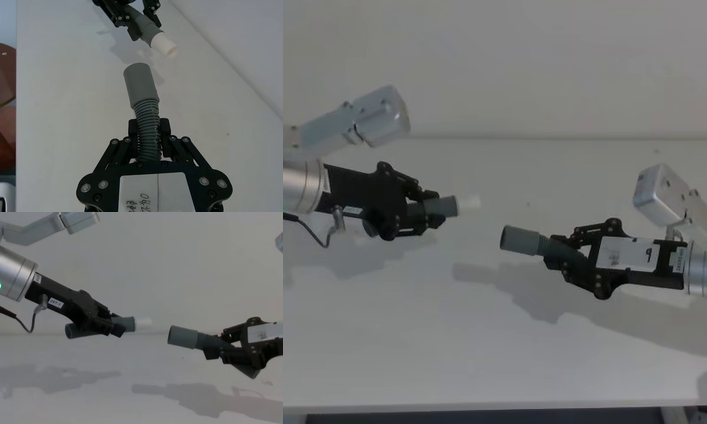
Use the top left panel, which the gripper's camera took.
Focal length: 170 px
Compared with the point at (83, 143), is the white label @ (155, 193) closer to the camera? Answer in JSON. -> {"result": true}
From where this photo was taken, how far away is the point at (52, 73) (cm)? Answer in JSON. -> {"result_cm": 31.1}
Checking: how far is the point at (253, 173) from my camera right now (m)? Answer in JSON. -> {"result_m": 0.252}
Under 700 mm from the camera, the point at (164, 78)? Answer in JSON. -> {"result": true}
